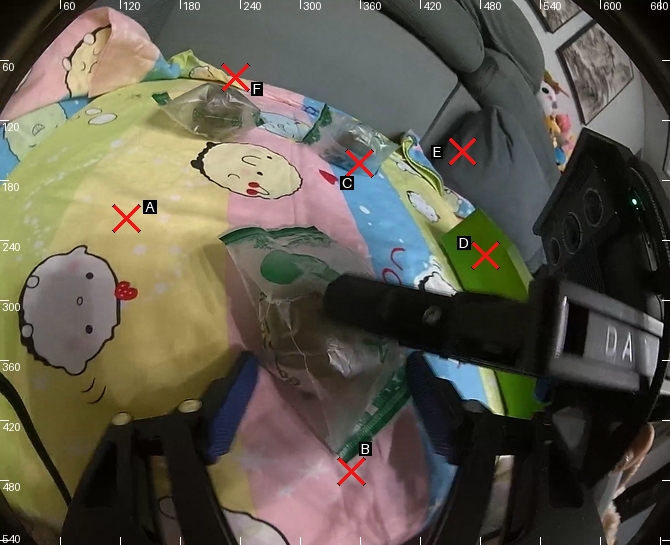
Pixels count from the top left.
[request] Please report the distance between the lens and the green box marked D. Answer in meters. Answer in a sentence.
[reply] In this image, the depth of the green box marked D is roughly 0.269 metres.
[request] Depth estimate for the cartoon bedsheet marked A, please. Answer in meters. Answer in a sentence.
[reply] Measured from the camera, the cartoon bedsheet marked A is 0.118 metres away.
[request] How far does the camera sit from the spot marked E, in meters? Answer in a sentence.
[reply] The depth of the spot marked E is 0.549 metres.
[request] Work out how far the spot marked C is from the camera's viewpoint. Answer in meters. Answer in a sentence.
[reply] From where the picture was taken, the spot marked C is about 0.292 metres away.
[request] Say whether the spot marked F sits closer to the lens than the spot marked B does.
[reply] Nope.
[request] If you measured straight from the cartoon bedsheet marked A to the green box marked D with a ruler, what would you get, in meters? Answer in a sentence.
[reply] Measured in 3D, the distance from the cartoon bedsheet marked A to the green box marked D is 0.346 metres.
